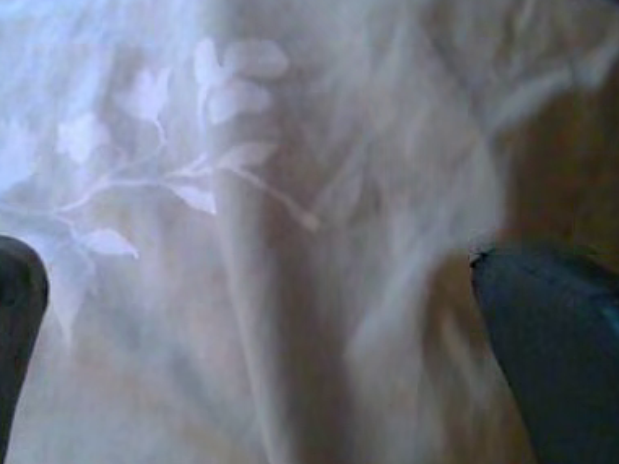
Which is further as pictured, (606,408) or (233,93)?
(233,93)

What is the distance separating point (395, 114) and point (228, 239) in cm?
6.1

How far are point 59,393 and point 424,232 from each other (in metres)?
0.117

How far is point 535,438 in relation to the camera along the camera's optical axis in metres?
0.092

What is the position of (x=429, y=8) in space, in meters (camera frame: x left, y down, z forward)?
(-0.037, -0.070, 0.206)

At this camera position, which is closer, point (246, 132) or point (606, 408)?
point (606, 408)

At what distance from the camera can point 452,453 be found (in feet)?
0.506

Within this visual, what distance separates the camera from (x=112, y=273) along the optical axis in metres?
0.200

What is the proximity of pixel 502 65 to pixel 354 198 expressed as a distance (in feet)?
0.203

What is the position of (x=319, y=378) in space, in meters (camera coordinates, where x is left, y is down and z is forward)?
(-0.002, 0.036, 0.159)

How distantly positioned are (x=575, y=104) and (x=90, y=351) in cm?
15.9

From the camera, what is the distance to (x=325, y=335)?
164mm

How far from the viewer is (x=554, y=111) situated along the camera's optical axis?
0.188 metres

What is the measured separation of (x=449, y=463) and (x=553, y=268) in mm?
82

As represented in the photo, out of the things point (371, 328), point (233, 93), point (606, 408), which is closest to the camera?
point (606, 408)

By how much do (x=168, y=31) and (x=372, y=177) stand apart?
0.341 feet

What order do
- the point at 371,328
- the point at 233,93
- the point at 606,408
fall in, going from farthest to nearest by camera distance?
1. the point at 233,93
2. the point at 371,328
3. the point at 606,408

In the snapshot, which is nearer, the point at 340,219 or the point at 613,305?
the point at 613,305

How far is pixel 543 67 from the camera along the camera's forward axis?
0.196 meters

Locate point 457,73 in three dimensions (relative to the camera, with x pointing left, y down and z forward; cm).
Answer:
(-4.3, -4.7, 19.5)

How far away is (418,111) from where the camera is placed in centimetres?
19.1

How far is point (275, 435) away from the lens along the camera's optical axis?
155 mm

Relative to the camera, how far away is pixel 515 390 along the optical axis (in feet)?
0.321
